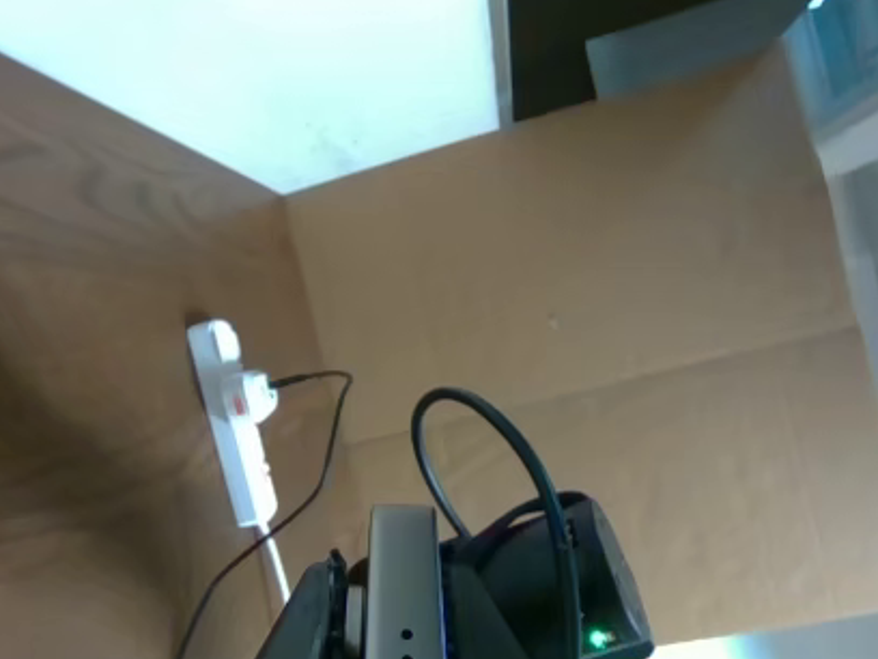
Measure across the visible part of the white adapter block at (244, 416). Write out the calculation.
Real size ~ 21.3 cm
Opposite edges: (218, 320), (272, 518)
Size in the image = sqrt((272 - 218)**2 + (518 - 320)**2) = 205 px
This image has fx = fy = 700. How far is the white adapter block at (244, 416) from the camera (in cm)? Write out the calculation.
Distance from the camera = focal length * real size / size in the image = 700 * 21.3 / 205 = 72.7 cm
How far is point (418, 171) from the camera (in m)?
1.10
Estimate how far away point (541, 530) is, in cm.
27.9
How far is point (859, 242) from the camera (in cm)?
306.2
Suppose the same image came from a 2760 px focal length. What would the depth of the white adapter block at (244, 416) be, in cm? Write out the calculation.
Distance from the camera = focal length * real size / size in the image = 2760 * 21.3 / 205 = 286.8 cm
